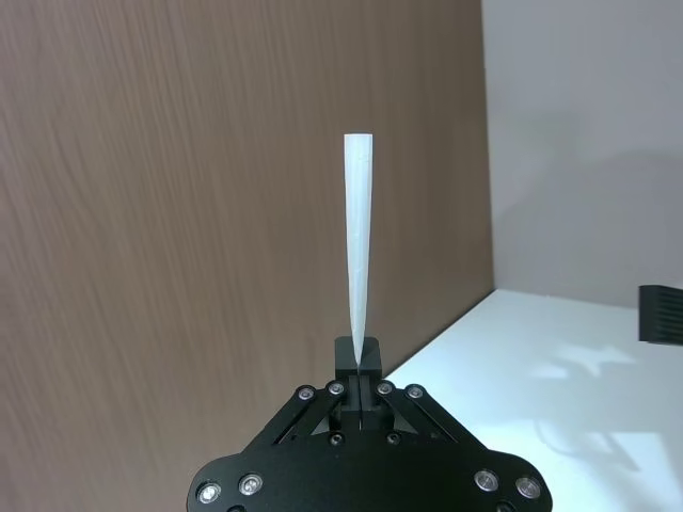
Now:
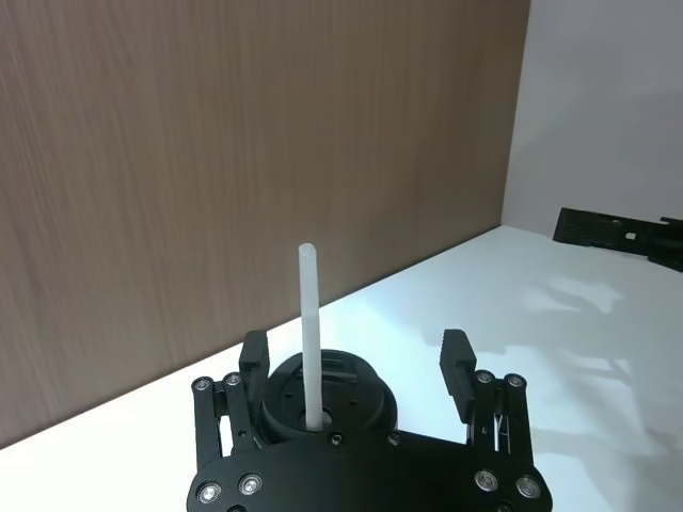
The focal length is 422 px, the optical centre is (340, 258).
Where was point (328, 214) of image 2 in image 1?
[322, 328]
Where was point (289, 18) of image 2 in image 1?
[258, 151]
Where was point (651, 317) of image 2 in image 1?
[672, 383]
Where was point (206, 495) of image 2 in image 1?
on the gripper
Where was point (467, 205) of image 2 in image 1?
[459, 280]
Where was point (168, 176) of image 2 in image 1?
[151, 334]
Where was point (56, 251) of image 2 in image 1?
[33, 445]
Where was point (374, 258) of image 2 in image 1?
hidden
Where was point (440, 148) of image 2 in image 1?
[423, 234]
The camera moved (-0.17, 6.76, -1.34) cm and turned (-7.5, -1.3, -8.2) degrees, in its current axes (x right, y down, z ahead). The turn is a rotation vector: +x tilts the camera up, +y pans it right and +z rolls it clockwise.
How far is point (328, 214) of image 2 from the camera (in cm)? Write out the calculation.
In image 1: (322, 328)
Lens distortion: small
Corrected for the turn = (322, 328) rotated by (7.5, 1.3, 8.2) degrees = (326, 270)
Parallax in y = 270 - 214 = 56 px
Pixels from centre = 270 - 258 = 12 px
Depth = (focal length * move down - pixels from centre * move ahead) / parallax = (422 * 6.76 - 12 * (-1.34)) / 56 = (2852.72 - (-16.08)) / 56 = 2868.8 / 56 = 51.2 cm
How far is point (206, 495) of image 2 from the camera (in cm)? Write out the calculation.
In image 1: it moves with the camera, so can't triangulate
Estimated depth ~ 12.2 cm
